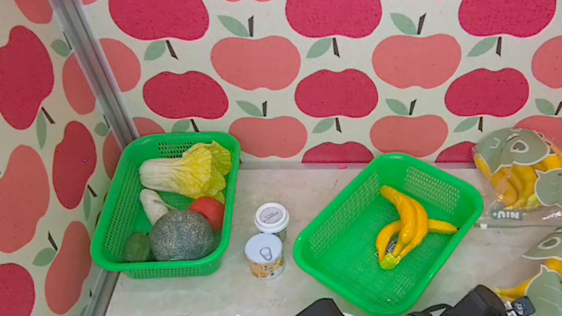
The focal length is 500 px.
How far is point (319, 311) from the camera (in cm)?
58.3
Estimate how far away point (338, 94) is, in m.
1.121
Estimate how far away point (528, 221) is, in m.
1.047
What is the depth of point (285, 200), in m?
1.176
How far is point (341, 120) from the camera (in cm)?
118.4
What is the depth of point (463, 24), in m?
1.009
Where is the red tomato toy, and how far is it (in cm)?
(207, 206), 106.6 cm
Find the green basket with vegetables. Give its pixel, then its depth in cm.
(169, 206), 111.1 cm
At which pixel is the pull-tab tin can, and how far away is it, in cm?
(264, 252), 100.8 cm
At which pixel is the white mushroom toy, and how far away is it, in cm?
(153, 207), 110.0 cm
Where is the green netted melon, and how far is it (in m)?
(181, 235), 0.960 m
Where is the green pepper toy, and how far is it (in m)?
(138, 247), 1.015 m
